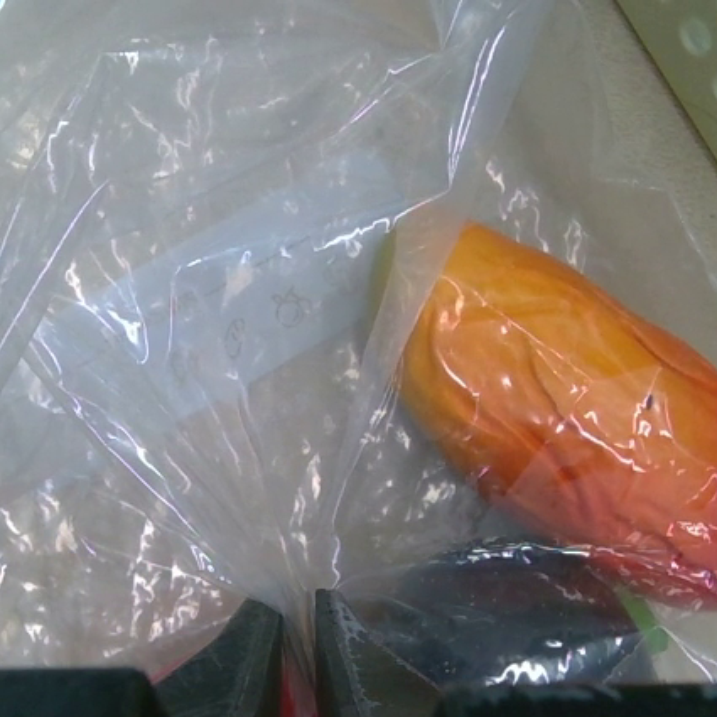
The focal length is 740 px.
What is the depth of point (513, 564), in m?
0.159
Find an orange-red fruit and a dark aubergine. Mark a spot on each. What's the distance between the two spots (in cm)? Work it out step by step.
Orange-red fruit: pixel (596, 439), depth ≈ 14.8 cm
Dark aubergine: pixel (501, 616), depth ≈ 15.0 cm
Difference in the image plane ≈ 4.1 cm
Depth difference = 15.0 - 14.8 = 0.2 cm
Straight-line distance = √(difference in the image plane² + depth difference²) = √(4.1² + 0.2²) = 4.1 cm
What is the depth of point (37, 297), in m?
0.182
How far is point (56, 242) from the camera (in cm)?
18.2
